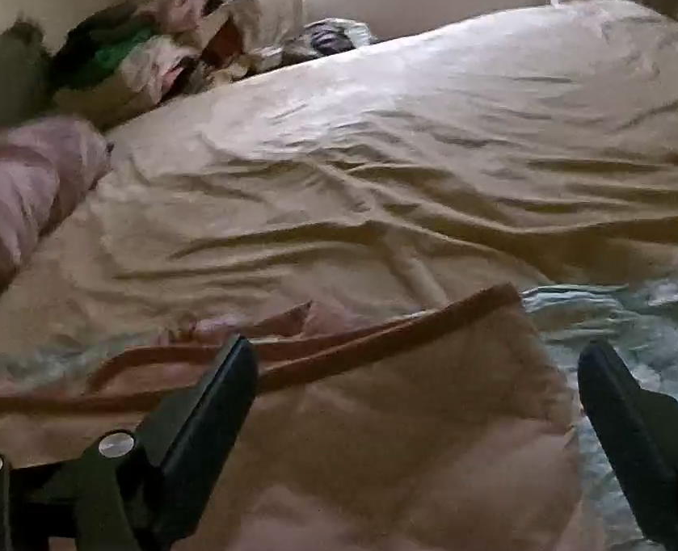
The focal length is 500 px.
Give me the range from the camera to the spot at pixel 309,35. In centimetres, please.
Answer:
roughly 218.4 cm
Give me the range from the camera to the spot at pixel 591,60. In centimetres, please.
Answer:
roughly 77.8 cm
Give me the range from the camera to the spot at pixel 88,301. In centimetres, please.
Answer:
roughly 70.1 cm
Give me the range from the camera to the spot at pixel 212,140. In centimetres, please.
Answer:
roughly 112.7 cm
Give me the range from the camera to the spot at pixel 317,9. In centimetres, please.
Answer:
roughly 235.8 cm
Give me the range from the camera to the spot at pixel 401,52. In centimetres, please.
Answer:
roughly 121.4 cm
